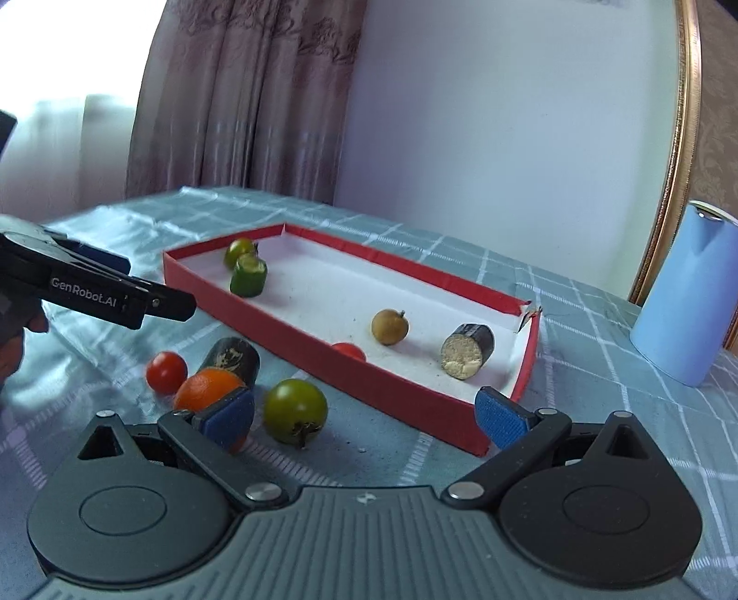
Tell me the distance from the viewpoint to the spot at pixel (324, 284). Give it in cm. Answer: 35.3 centimeters or so.
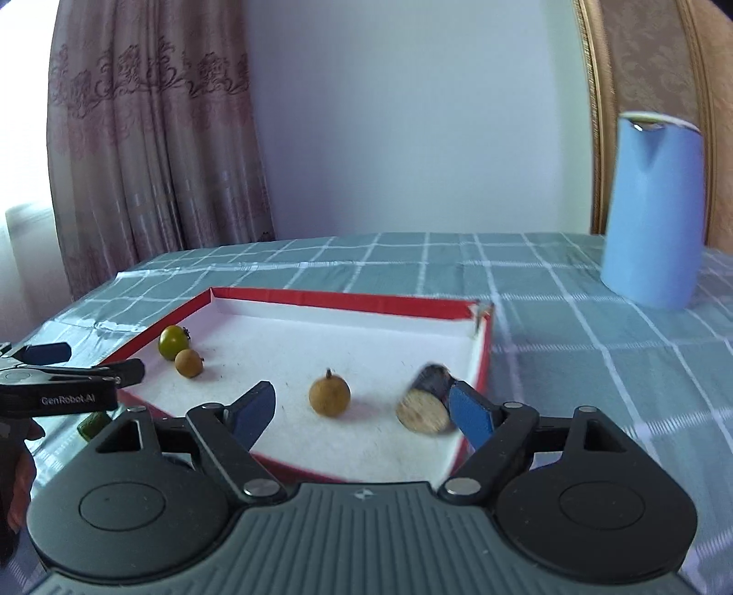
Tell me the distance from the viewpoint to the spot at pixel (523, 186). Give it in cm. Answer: 90.6 centimeters or so.
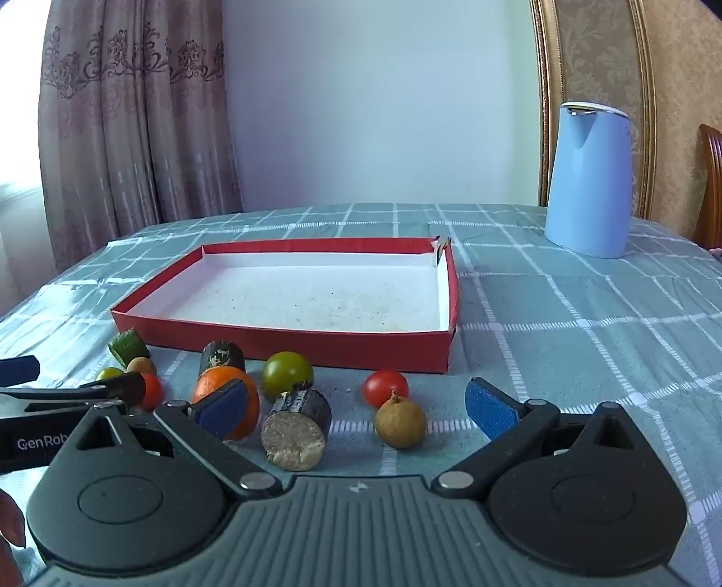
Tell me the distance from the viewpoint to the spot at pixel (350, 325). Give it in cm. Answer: 29.1 centimeters or so.
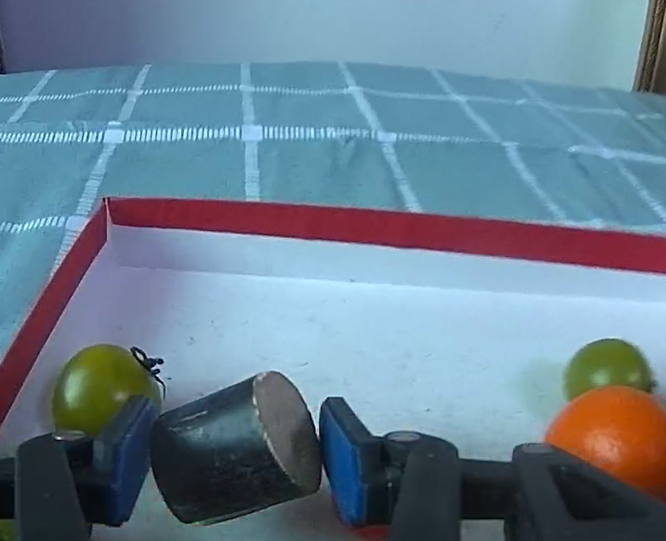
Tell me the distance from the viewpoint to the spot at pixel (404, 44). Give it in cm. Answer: 100.4 centimeters or so.
